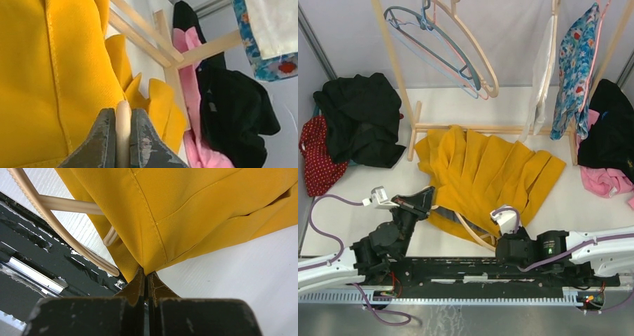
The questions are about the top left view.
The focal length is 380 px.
Q: Which is at less depth: the spot at 112,9 or the spot at 140,115? Reply in plain English.
A: The spot at 140,115 is closer to the camera.
Q: Work out which of the spot at 285,106 and the skirt at pixel 7,35 is closer to the camera. Reply in plain English.
A: The skirt at pixel 7,35 is in front.
Q: Who's closer to the camera, the spot at 268,88 or the spot at 70,88? Reply in plain English.
A: The spot at 70,88 is closer.
Q: Which of these two is further from the camera: the spot at 252,149, the spot at 107,88? Reply in plain English.
A: The farther one is the spot at 252,149.
Q: Using depth, how far is the skirt at pixel 7,35 from the spot at 252,149? Reply in plain English.
A: Close to 56.9 centimeters.
Q: distance the spot at 268,88 and the spot at 112,9
Reply in plain English.
A: 47.5 centimeters
